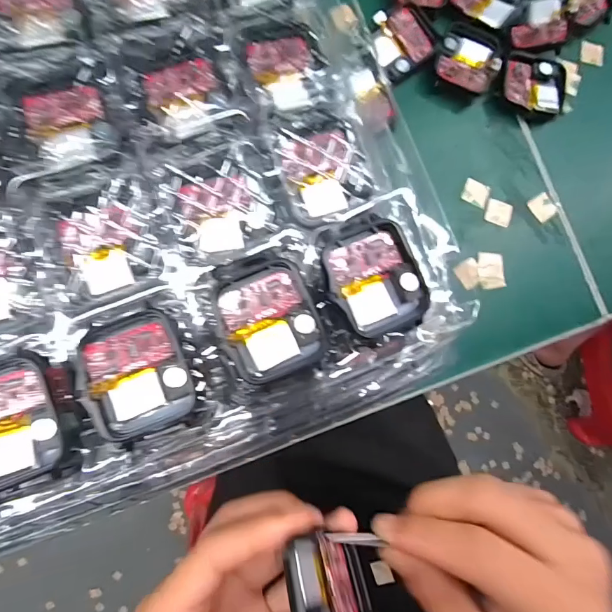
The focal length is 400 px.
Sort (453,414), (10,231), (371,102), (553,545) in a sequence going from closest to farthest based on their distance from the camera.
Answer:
(10,231) → (553,545) → (371,102) → (453,414)

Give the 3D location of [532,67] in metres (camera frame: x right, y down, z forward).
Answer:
(0.144, -0.153, 0.271)

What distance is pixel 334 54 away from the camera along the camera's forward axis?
7.66 inches

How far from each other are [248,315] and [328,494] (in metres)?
0.25

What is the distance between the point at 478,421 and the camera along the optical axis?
1.05 meters

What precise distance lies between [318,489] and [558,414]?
100.5 centimetres

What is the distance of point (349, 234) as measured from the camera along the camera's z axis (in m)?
0.17

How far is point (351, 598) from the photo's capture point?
0.17 m

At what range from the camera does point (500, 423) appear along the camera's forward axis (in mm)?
1055

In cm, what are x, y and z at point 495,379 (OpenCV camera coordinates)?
(47.1, 18.5, 104.6)

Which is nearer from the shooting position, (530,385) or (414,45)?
(414,45)

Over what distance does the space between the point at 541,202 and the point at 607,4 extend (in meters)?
0.15

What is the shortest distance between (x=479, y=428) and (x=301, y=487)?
0.82 meters

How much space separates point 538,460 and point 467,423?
0.729 feet

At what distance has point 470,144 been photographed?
0.865ft

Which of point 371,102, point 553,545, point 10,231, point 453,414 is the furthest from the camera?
point 453,414

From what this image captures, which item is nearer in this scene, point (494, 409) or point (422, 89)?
point (422, 89)

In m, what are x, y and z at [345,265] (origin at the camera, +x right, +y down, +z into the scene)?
(0.015, -0.016, 0.162)

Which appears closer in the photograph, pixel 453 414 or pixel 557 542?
pixel 557 542

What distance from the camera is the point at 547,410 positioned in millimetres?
1099

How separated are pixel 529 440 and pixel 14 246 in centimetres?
120.5

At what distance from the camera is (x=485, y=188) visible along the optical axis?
26.1cm

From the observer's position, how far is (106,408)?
14.5cm
